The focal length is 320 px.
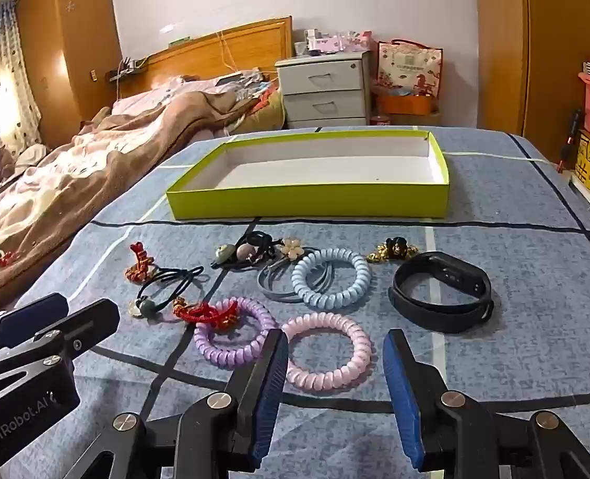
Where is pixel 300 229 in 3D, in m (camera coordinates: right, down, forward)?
(0.005, -0.008, 0.270)

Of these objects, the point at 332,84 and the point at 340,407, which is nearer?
the point at 340,407

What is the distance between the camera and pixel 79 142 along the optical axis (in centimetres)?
154.6

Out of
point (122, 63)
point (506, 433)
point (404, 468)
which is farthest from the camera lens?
point (122, 63)

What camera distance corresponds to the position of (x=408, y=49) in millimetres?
1375

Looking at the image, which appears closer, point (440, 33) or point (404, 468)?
point (404, 468)

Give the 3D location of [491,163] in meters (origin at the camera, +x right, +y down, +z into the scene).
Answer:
(0.235, -0.097, 0.330)

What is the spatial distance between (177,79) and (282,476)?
7.176 feet

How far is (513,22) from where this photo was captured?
0.734m

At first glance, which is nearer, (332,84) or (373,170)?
(373,170)

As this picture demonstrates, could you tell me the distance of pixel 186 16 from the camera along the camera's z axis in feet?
5.640

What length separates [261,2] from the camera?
156.3 cm

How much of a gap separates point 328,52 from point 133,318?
5.297 feet

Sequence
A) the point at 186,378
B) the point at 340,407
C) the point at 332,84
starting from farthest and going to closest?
the point at 332,84, the point at 186,378, the point at 340,407

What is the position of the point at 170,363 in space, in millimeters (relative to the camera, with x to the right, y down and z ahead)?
(-78, 74, 177)

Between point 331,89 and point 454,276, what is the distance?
4.394ft

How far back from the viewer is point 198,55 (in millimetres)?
1769

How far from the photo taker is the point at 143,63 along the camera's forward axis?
1.898m

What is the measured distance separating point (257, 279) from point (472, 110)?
1858 mm

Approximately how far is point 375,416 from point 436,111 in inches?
68.31

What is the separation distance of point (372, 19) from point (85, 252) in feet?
5.930

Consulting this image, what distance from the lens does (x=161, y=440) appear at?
0.066 m

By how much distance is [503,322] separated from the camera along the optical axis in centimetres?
15.8
